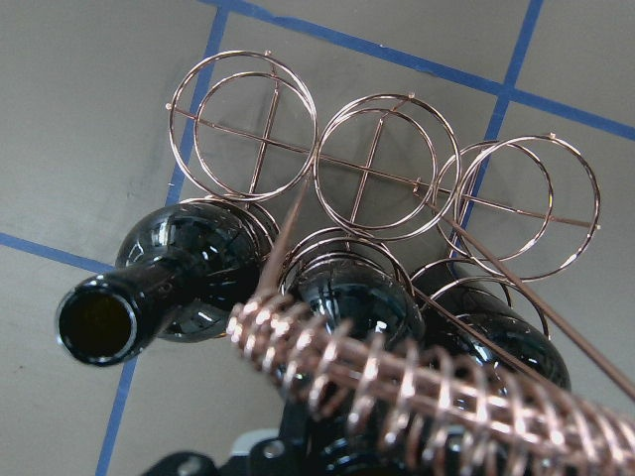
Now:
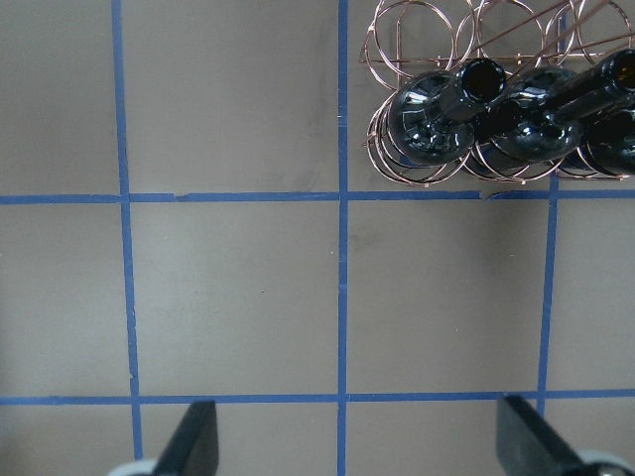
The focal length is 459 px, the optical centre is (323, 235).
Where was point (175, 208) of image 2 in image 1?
out of view
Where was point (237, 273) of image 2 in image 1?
out of view
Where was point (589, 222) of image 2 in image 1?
hidden
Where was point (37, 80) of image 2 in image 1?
out of view
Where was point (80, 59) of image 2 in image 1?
out of view
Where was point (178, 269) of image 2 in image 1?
out of view
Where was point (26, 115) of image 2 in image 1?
out of view
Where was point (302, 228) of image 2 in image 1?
hidden
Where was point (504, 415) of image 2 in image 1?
on the gripper
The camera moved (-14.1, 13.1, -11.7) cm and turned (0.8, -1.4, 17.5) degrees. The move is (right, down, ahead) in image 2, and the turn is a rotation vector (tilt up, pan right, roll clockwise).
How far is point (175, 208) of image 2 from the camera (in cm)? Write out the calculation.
In image 1: out of view, so can't triangulate
Depth ≈ 51.5 cm
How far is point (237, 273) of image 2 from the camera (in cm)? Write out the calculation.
In image 1: out of view, so can't triangulate
Depth ≈ 52.5 cm
